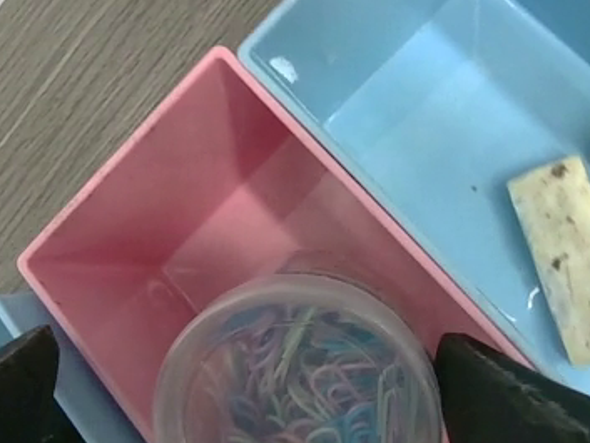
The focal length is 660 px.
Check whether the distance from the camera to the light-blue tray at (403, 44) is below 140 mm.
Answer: No
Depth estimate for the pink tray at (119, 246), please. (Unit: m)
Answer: Depth: 0.183 m.
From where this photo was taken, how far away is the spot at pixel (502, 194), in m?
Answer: The spot at pixel (502, 194) sits about 0.195 m away.
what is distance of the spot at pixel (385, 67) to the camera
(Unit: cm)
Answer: Depth: 20.7 cm.
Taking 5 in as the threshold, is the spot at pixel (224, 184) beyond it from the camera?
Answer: Yes
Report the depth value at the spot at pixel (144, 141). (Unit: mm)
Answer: That's 147 mm.
